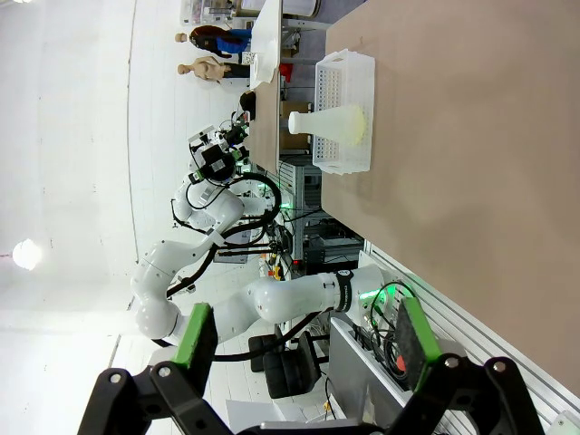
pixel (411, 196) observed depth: 596 mm
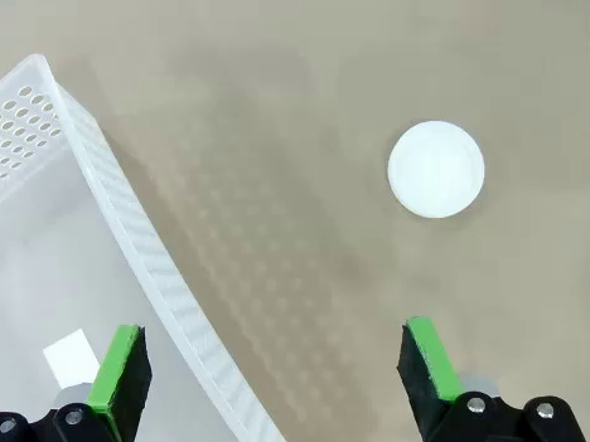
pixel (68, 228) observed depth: 271 mm
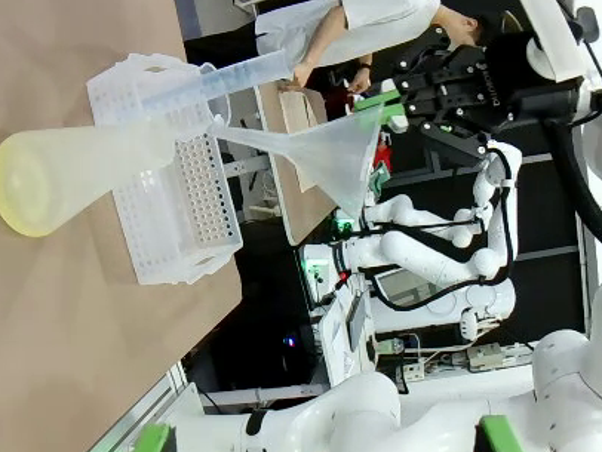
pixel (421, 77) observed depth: 428 mm
